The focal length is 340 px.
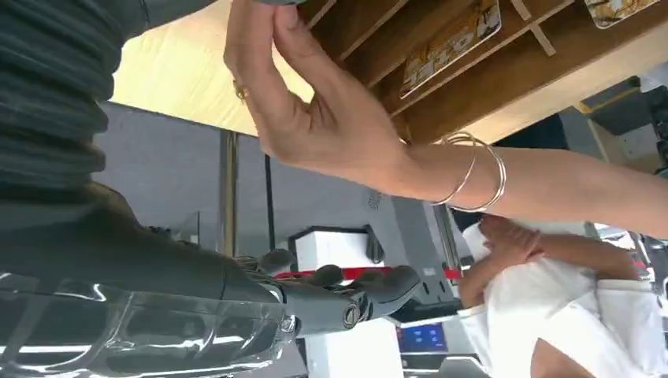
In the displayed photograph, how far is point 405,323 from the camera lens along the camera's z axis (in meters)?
1.17

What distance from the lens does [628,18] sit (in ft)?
0.52

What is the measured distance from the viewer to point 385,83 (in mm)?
224

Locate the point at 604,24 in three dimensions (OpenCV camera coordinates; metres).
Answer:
(0.118, -0.074, 0.148)

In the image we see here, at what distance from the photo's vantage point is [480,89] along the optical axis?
0.686ft

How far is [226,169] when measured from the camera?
1.13 meters

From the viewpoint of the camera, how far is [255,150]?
2.08 metres

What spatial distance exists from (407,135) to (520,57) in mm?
84

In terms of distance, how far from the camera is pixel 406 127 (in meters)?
0.25

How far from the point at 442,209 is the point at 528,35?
1.97 meters

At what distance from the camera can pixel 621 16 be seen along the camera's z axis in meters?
0.14

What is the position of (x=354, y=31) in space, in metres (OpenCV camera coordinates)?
(0.011, -0.091, 0.191)

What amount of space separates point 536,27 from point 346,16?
3.91 inches

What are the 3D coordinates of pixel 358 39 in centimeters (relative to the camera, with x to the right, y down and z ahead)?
(1.4, -8.5, 18.8)

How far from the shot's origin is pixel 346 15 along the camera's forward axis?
7.77 inches
